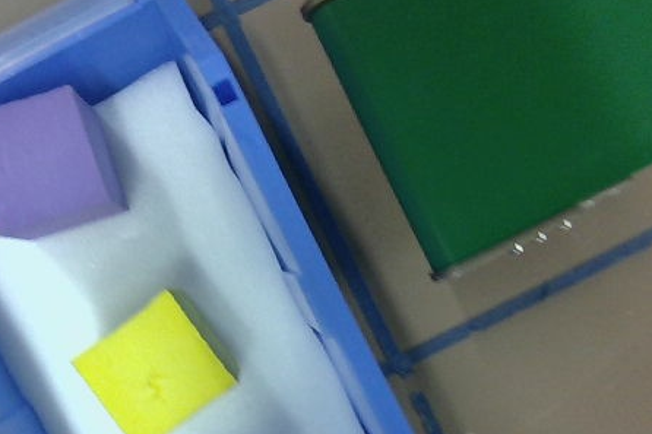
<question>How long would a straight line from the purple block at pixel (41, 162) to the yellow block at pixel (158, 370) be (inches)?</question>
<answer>approx 4.8 inches</answer>
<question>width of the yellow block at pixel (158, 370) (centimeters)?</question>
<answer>Looks like 6.3 centimeters.</answer>
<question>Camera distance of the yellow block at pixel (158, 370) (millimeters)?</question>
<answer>Somewhere near 352 millimeters.</answer>
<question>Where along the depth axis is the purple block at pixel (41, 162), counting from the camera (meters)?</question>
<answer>About 0.349 meters.</answer>
